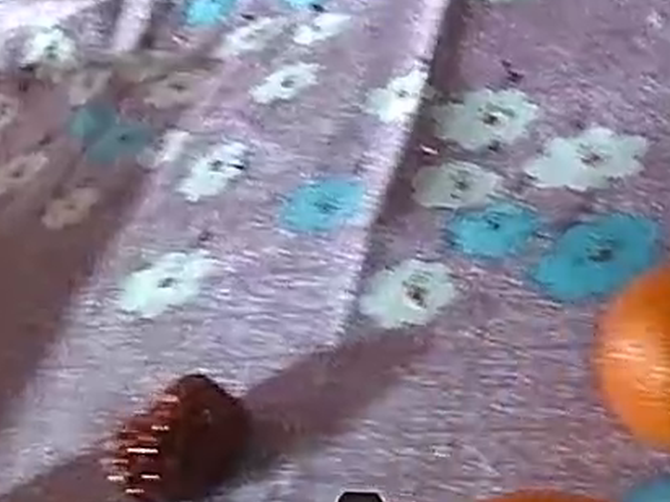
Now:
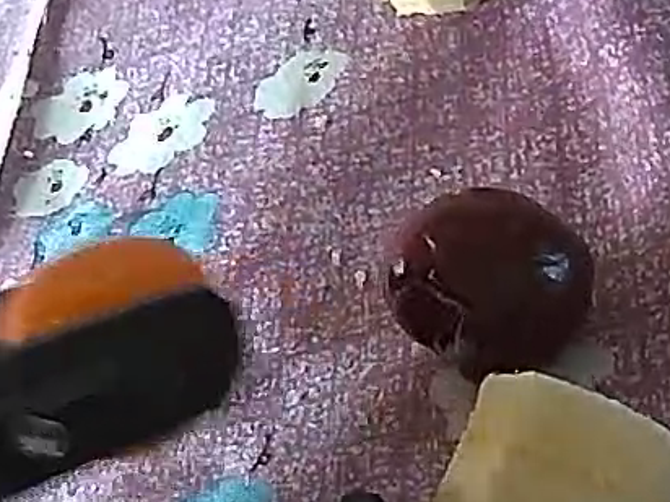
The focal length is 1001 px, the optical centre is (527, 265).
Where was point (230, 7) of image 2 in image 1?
[650, 61]
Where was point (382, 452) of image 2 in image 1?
out of view
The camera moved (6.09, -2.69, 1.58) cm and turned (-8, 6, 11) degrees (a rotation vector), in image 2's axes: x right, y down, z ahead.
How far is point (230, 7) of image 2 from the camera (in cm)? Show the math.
Same point in image 1: (650, 61)
Lens distortion: too large to triangulate
Depth by eye ≈ 22.0 cm
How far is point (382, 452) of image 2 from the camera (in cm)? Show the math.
Same point in image 1: out of view, so can't triangulate
Depth by eye ≈ 14.6 cm
